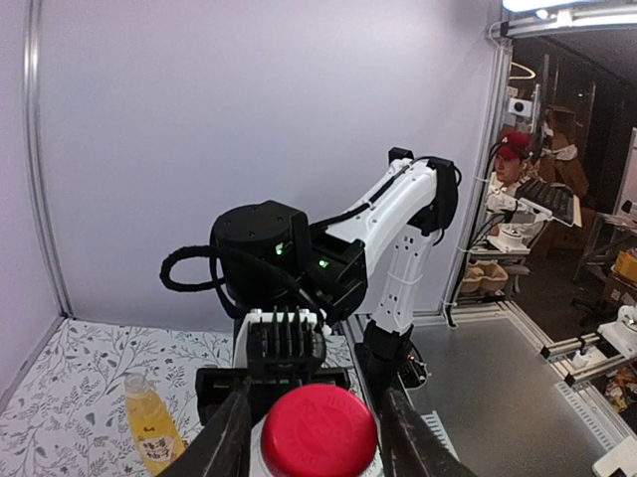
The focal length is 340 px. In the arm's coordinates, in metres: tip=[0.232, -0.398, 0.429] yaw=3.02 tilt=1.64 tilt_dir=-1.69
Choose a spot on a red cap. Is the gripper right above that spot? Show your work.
Red cap: at (319, 429)
Spot straight below the gripper: (316, 405)
Gap right in the image ≈ 0.001 m
Gap up in the image ≈ -0.014 m
Image right, in the arm's axes = (cos(yaw), sin(yaw)) = (cos(3.02), sin(3.02)) = (-0.993, 0.121)
Image up, in the arm's axes = (-sin(yaw), cos(yaw)) = (-0.121, -0.993)
Move = gap right × image right + gap up × image up = 0.001 × (-0.993, 0.121) + (-0.014) × (-0.121, -0.993) = (0.001, 0.014) m
Target = tip + move = (0.232, -0.398) + (0.001, 0.014) = (0.233, -0.384) m
Length of the move = √(0.001² + 0.014²) = 0.014 m
Lined up (within 0.02 m)? 0.014 < 0.02, so yes
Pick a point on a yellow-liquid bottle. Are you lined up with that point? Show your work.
Yellow-liquid bottle: at (155, 436)
Spot straight below the gripper: (316, 405)
Gap right in the image ≈ -0.170 m
Gap up in the image ≈ 0.148 m (as if seen from straight overhead; perspective puts the point's pixel below the landing spot)
Image right, in the arm's axes = (cos(yaw), sin(yaw)) = (cos(3.02), sin(3.02)) = (-0.993, 0.121)
Image up, in the arm's axes = (-sin(yaw), cos(yaw)) = (-0.121, -0.993)
Move = gap right × image right + gap up × image up = -0.170 × (-0.993, 0.121) + 0.148 × (-0.121, -0.993) = (0.151, -0.168) m
Target = tip + move = (0.232, -0.398) + (0.151, -0.168) = (0.383, -0.566) m
Length of the move = √(0.151² + (-0.168)²) = 0.226 m
Lined up (within 0.02 m)? 0.226 ≥ 0.02, so no
